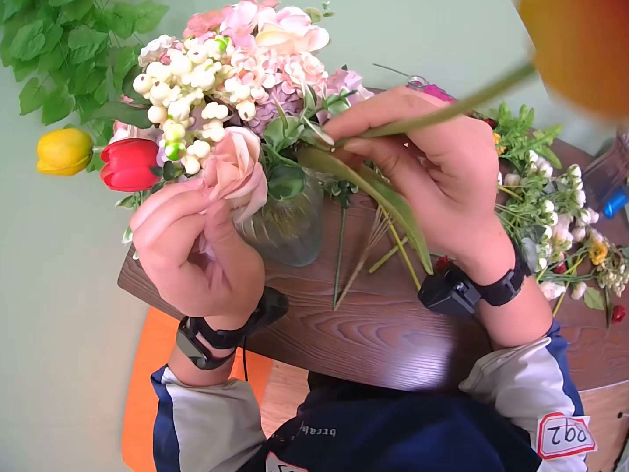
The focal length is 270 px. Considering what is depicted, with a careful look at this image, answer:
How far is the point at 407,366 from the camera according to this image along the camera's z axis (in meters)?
0.33

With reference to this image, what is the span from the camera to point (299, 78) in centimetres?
14.4

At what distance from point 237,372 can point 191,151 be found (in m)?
0.73

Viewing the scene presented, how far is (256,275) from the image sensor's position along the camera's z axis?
0.17 meters

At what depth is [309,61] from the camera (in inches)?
5.78

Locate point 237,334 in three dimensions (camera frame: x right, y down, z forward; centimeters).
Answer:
(-7.3, 9.4, 23.5)

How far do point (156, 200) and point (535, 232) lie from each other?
44.4cm

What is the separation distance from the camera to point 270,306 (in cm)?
26.0

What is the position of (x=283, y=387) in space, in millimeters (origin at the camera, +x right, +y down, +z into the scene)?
(-129, 631, 983)

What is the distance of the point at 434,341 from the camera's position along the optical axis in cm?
34.3

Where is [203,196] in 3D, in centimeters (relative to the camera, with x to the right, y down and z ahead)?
(-5.7, -2.0, 13.0)

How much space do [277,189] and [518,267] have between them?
191 mm

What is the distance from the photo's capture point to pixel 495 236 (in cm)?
14.9

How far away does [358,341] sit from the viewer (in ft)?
1.17

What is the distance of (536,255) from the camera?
0.974 ft

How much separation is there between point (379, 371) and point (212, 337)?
0.23 m
